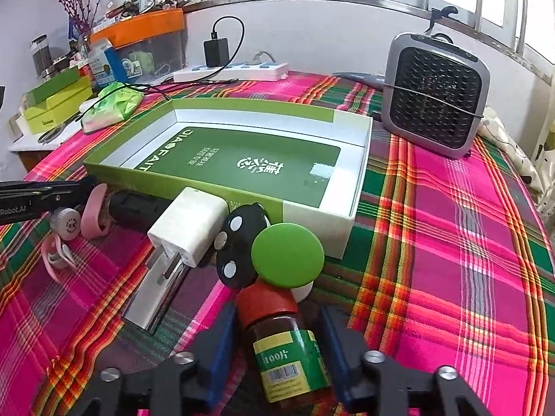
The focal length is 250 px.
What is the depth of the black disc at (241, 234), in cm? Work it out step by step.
Physical span ~ 4.6 cm
Edges: (229, 287), (248, 204)
Span in pixels = sqrt((248 - 229)**2 + (287 - 204)**2) = 85 px
Distance from the camera = focal length * physical span / span in pixels = 250 * 4.6 / 85 = 13.5 cm
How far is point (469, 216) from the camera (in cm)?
17.1
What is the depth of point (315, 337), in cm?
10.8
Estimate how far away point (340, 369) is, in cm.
7.4
